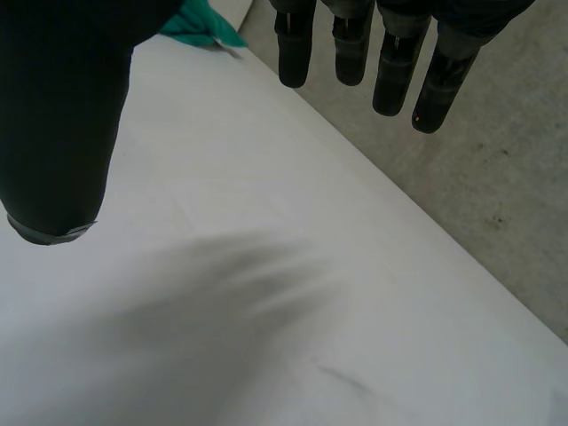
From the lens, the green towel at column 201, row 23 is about 60.7 centimeters away.
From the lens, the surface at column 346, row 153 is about 66.7 centimeters away.
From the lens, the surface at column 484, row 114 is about 60.9 centimeters away.
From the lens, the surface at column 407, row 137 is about 69.4 centimeters away.
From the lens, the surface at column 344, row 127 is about 77.6 centimeters away.
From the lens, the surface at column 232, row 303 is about 22.0 centimeters away.
